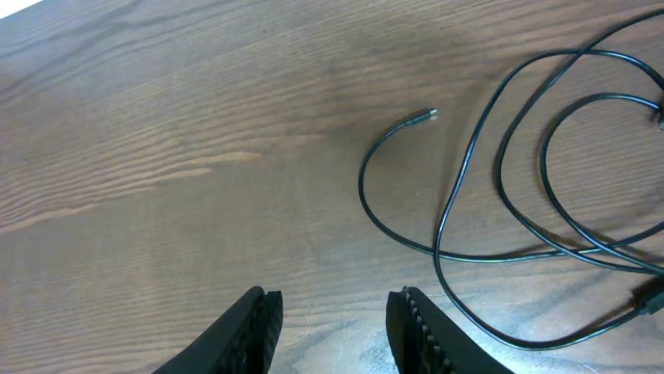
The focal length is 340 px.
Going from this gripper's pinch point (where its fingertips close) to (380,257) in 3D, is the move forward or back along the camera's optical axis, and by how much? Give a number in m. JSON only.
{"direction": "forward", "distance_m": 0.218}

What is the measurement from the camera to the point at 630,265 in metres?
0.266

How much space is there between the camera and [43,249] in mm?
413

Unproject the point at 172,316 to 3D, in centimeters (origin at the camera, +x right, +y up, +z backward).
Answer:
(-17.0, -13.6, -35.3)

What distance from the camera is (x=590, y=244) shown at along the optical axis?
27.5 cm

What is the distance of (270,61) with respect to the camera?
0.389m

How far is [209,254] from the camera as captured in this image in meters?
0.357

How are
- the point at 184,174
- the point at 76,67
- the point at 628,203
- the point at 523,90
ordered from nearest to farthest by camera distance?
the point at 628,203 < the point at 523,90 < the point at 184,174 < the point at 76,67

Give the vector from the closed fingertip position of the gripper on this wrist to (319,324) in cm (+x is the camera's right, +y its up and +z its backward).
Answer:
(-1.3, -9.4, -21.9)

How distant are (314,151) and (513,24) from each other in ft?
0.761

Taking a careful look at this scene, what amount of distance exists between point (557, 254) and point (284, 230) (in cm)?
24.5

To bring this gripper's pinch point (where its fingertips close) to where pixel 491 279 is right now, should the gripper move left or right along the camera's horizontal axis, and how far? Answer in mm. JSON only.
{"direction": "right", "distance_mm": 136}

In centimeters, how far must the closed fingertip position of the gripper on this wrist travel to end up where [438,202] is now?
23.7

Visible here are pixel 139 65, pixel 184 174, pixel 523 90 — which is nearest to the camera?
pixel 523 90

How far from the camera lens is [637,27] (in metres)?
0.300

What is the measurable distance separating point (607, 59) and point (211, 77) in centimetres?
40.9

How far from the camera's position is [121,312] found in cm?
36.8

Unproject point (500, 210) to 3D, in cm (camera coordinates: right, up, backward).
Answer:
(14.7, -2.0, -29.7)

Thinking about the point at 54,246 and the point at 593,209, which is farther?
the point at 54,246

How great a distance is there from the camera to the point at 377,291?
0.308 m

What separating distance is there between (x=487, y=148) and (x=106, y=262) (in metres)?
0.430

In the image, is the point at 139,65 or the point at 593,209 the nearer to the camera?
the point at 593,209

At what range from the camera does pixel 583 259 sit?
0.272m

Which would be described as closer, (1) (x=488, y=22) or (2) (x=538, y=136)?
(2) (x=538, y=136)

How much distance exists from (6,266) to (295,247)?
1.268 ft

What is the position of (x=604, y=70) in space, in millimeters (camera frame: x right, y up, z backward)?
(243, 105, -299)

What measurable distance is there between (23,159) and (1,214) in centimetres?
7.7
